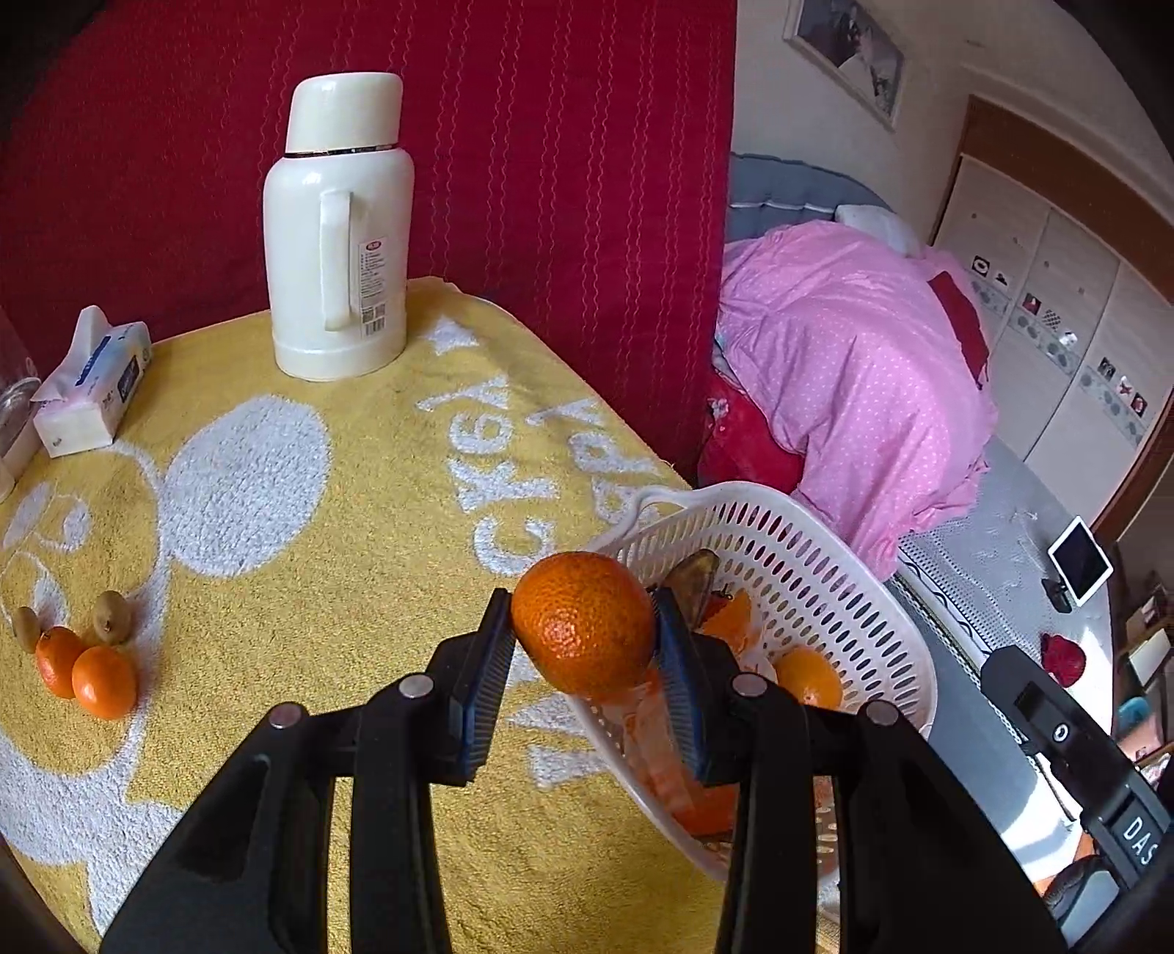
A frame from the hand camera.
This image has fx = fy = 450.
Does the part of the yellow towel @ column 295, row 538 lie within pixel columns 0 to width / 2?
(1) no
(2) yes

(2)

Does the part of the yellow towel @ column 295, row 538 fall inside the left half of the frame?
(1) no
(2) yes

(2)

